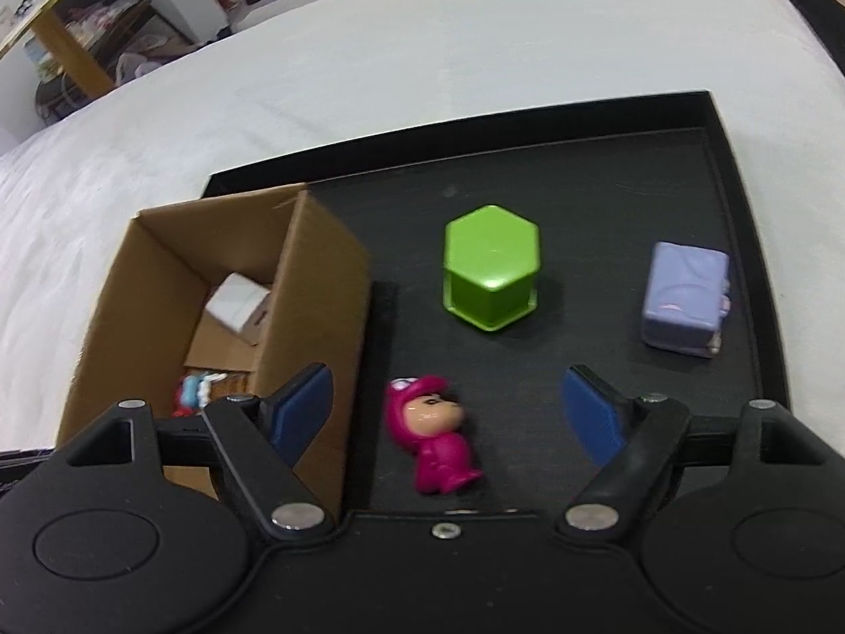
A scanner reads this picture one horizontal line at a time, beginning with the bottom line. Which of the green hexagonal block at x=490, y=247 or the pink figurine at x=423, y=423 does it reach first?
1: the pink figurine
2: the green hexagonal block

1

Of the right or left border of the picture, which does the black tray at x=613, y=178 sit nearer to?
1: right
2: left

1

